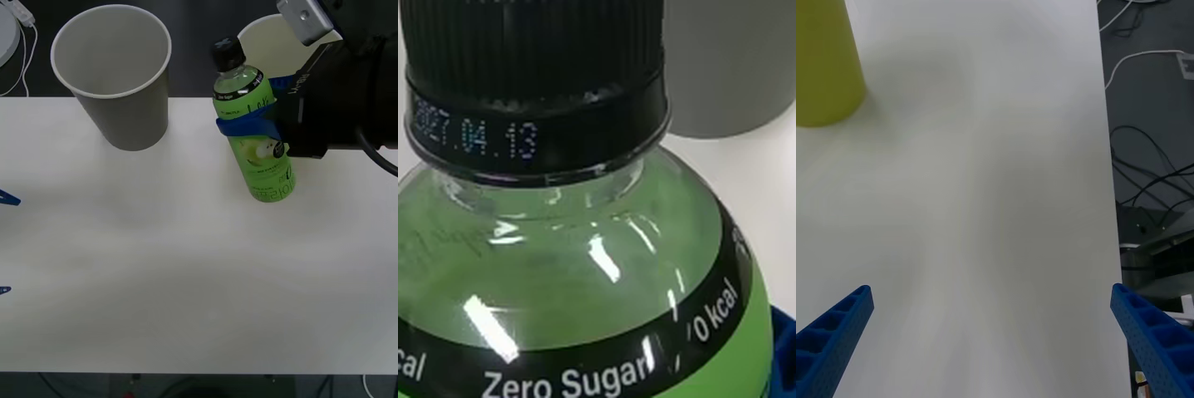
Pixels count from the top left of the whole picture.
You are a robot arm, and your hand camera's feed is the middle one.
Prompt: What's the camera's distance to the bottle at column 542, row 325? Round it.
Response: roughly 11 cm

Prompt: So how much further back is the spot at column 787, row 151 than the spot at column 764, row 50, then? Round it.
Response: roughly 12 cm

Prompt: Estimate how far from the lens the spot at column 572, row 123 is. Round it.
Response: roughly 10 cm

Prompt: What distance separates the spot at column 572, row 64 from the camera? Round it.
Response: roughly 9 cm

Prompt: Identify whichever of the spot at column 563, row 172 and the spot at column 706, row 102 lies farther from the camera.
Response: the spot at column 706, row 102

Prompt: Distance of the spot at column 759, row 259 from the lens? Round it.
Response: roughly 50 cm

